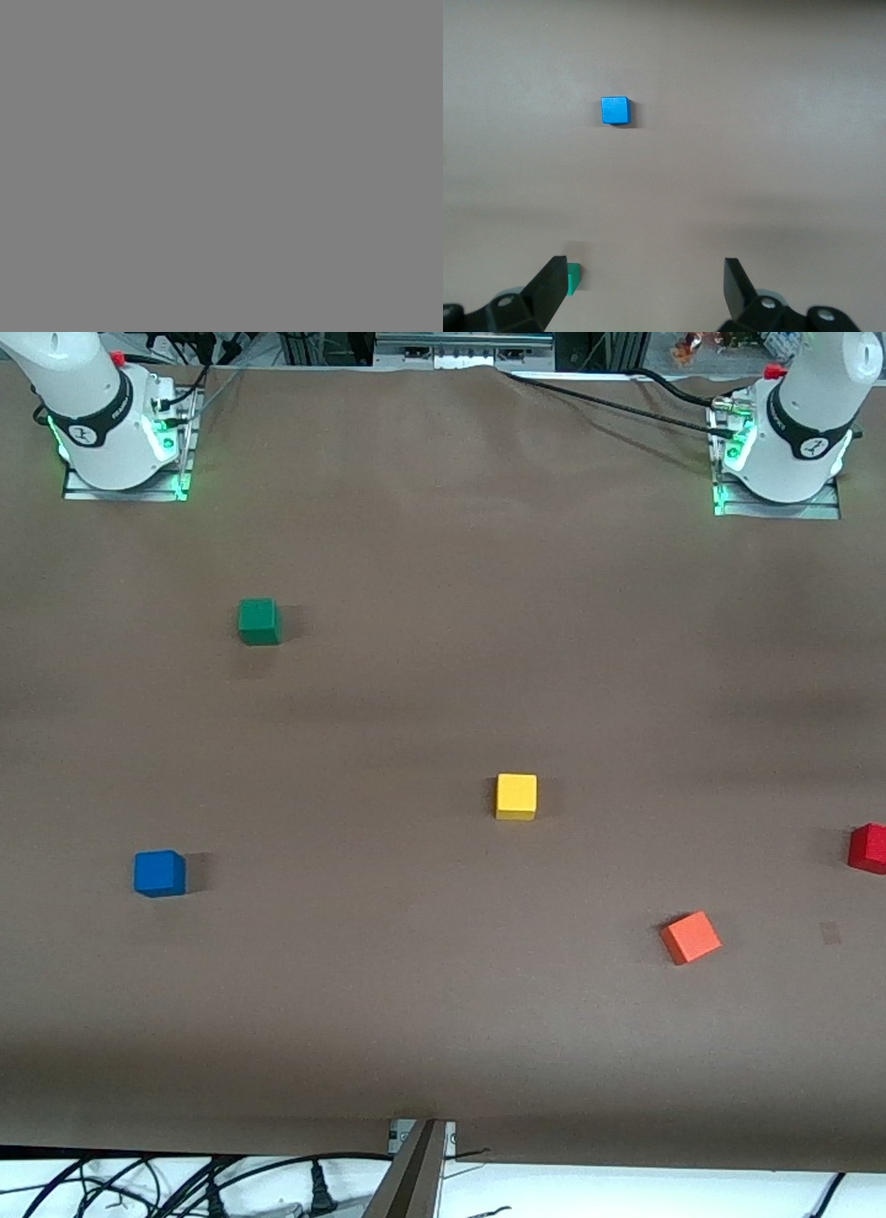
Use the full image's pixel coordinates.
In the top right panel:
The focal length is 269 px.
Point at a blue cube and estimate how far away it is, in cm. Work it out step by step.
Position in the image: (615, 111)
Edge pixels: (601, 110), (631, 110)
Size in pixels = 631 - 601 = 30 px
Actual size ≈ 5.5 cm
Distance from the camera = focal length × actual size / size in pixels = 269 × 5.5 / 30 = 49.3 cm
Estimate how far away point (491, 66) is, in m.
0.543
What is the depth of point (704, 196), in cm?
57.9
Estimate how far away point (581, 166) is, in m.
0.572
